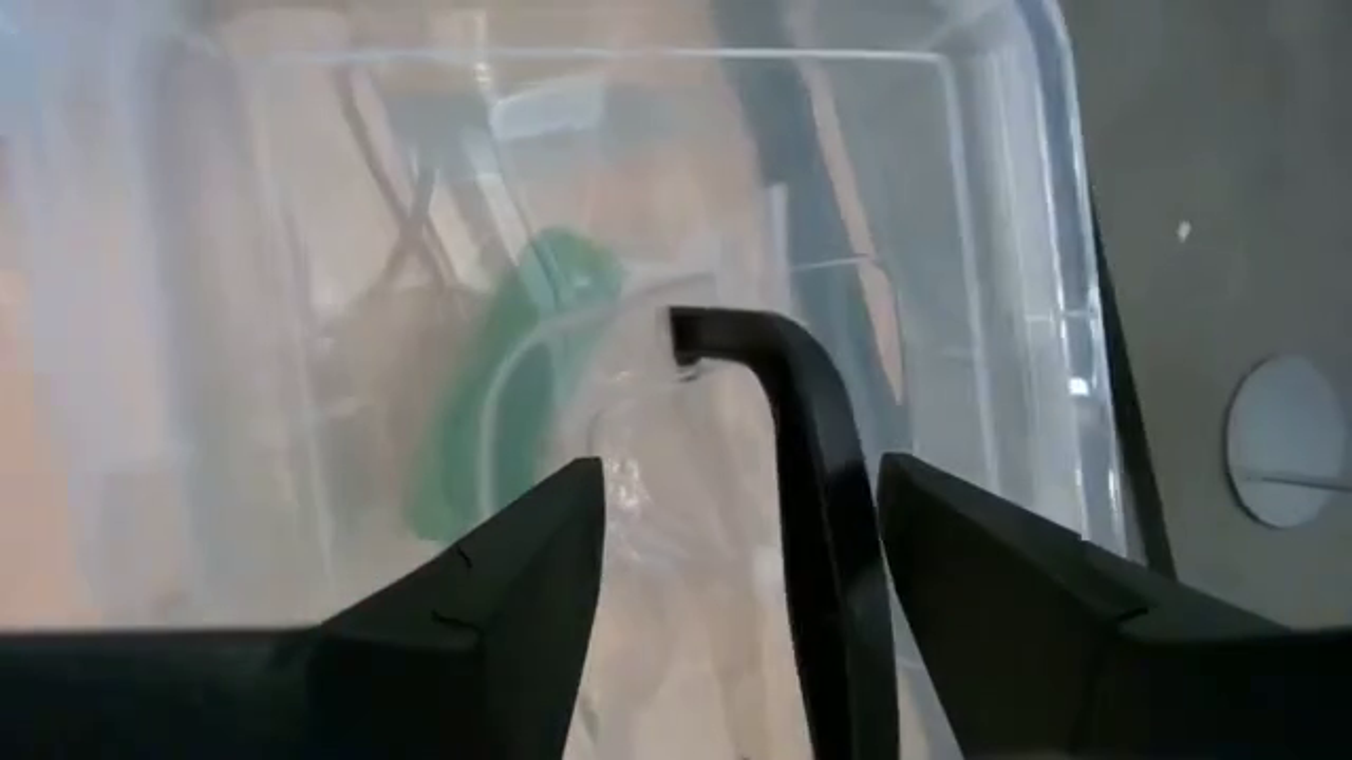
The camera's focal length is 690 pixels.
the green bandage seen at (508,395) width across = 0.04 meters
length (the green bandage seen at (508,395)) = 0.13 meters
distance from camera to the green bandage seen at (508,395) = 0.27 meters
